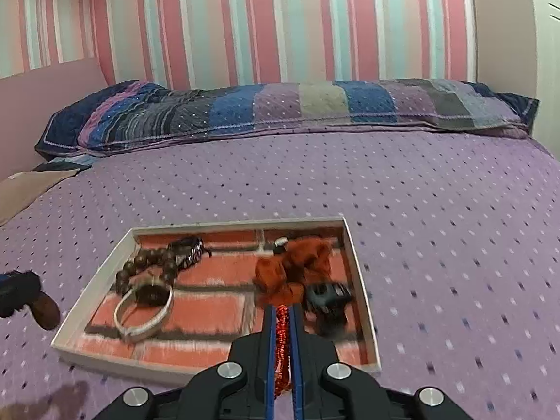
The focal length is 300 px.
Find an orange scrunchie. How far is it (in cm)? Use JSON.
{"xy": [284, 274], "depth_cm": 32.5}
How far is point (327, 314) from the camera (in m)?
0.278
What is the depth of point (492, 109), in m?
0.890
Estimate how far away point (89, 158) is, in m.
1.064
